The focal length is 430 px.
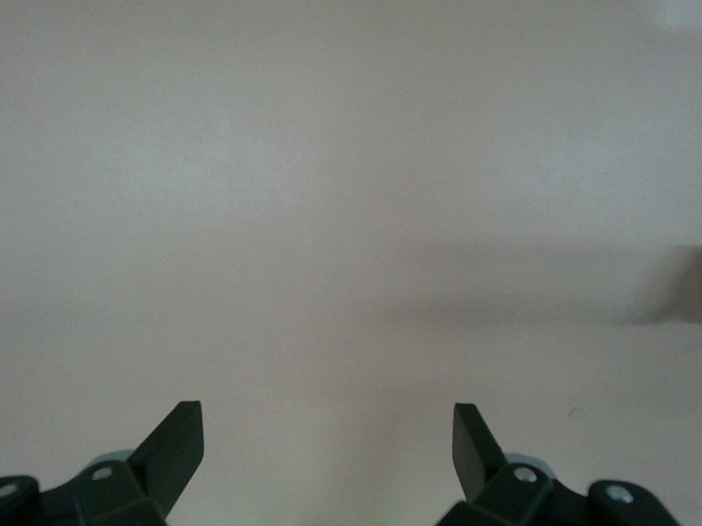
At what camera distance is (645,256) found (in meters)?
0.636

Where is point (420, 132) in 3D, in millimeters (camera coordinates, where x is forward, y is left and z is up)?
(604, -94, 193)

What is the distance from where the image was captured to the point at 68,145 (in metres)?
0.595

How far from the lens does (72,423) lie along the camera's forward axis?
2.151ft

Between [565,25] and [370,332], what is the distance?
51.6 cm

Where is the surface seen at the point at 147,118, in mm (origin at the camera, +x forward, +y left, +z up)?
(593, 291, 209)

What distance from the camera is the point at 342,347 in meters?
0.647

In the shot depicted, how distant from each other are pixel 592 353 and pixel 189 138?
0.685 metres

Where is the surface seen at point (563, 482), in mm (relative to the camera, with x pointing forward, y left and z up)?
(688, -341, -351)

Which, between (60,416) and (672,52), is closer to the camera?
(672,52)

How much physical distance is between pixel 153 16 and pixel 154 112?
0.411 ft

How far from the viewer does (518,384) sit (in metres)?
0.661

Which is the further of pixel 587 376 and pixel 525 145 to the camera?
pixel 587 376

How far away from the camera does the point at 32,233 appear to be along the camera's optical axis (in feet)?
2.008

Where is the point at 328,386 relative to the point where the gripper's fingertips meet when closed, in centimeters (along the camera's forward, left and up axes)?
(49.1, 3.0, -12.1)

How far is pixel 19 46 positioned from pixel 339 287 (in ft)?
1.798

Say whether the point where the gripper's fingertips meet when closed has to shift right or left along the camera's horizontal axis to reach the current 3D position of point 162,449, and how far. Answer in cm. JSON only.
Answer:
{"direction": "left", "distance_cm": 4.5}

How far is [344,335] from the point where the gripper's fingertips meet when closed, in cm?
48.2

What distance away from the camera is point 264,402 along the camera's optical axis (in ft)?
2.157

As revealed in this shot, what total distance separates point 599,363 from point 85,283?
0.793 metres

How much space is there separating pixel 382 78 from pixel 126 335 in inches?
20.97

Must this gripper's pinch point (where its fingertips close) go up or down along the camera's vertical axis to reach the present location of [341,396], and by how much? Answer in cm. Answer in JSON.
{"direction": "down", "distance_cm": 13.7}

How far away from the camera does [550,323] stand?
2.127 ft

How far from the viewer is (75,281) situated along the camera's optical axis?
2.046 ft
